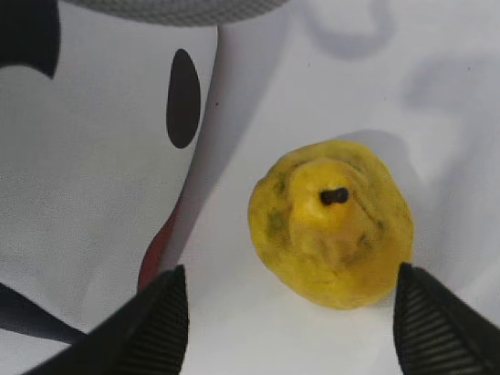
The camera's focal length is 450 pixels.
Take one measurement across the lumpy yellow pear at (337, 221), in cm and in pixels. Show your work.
Actual size ~ 6.3 cm
Edge pixels: (280, 279), (388, 171)
Apparent size = sqrt((388 - 280)**2 + (279 - 171)**2) = 153 px
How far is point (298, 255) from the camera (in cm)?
17.0
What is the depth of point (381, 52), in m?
0.279
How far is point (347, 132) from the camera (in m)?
0.256
